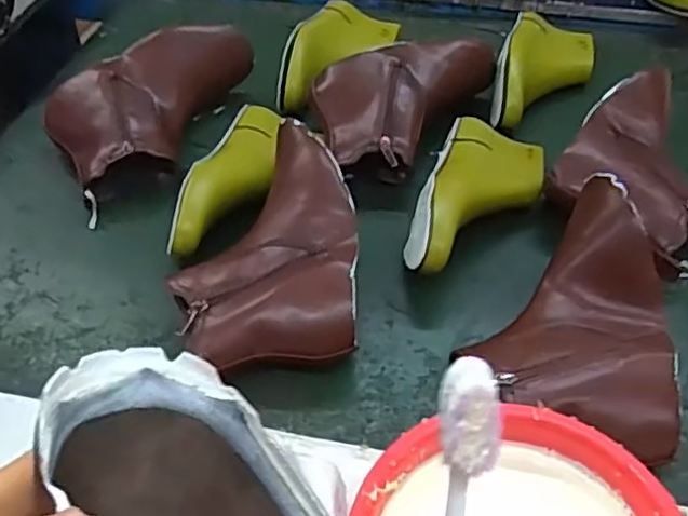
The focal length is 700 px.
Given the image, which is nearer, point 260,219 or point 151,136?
point 260,219

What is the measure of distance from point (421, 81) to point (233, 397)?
1.934ft

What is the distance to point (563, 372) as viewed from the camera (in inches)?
20.70

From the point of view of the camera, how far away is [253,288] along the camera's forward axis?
586mm

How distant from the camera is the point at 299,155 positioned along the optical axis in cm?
66.2

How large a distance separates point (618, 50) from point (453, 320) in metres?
0.56

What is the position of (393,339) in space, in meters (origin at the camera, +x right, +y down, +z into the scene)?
(0.044, 0.072, 0.618)

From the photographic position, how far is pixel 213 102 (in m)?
0.86

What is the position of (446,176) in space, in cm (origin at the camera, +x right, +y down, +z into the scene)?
(9.9, -7.9, 67.4)

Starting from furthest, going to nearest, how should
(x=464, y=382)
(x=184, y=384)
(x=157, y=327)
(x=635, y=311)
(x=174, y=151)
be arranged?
(x=174, y=151)
(x=157, y=327)
(x=635, y=311)
(x=184, y=384)
(x=464, y=382)

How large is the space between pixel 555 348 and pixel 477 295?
12.9cm

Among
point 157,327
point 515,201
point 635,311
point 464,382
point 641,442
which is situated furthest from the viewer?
point 515,201

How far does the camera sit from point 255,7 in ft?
3.53

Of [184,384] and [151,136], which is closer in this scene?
[184,384]

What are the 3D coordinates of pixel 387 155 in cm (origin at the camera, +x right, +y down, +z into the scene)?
(4.5, -10.6, 72.1)

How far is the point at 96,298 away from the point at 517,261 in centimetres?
40.9

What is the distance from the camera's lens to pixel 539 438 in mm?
445

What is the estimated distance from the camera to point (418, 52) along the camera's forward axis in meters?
0.78

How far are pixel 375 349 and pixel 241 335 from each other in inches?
4.75

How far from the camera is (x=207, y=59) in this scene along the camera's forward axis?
856 millimetres

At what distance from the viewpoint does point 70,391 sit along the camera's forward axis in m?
0.24

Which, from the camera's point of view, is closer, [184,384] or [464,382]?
[464,382]

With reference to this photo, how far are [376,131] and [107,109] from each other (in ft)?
0.98
